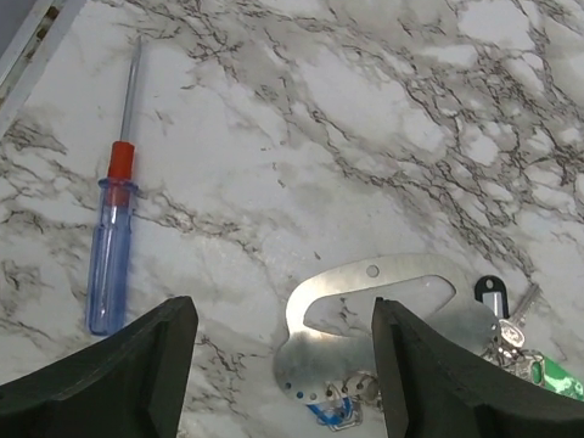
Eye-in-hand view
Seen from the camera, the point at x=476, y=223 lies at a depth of 327 mm.
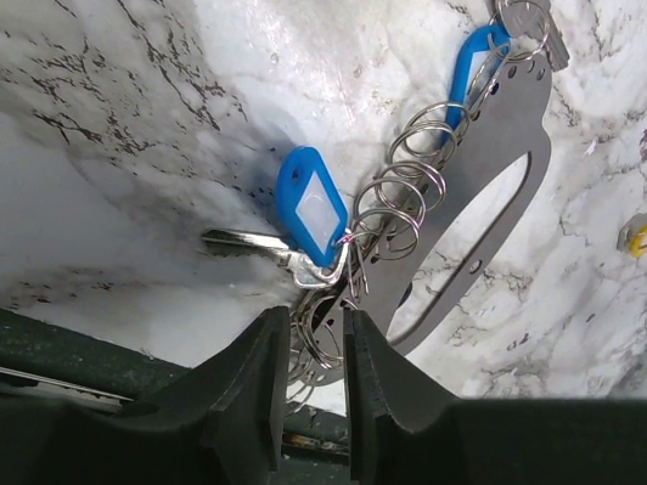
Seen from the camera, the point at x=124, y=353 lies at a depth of 150 mm.
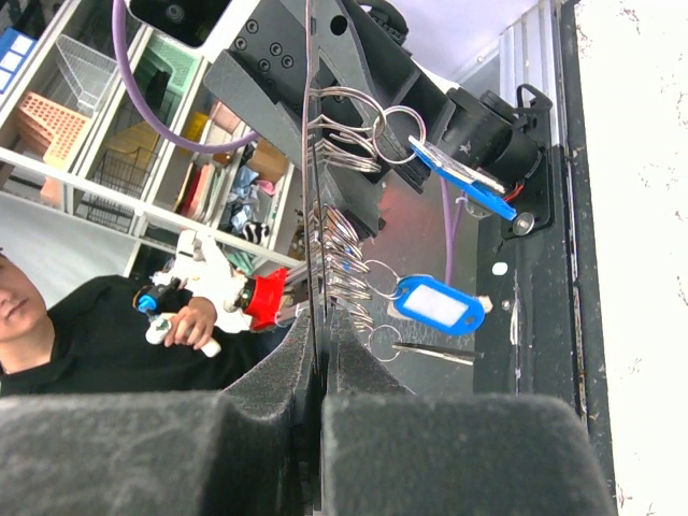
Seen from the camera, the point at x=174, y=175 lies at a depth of 2104 mm.
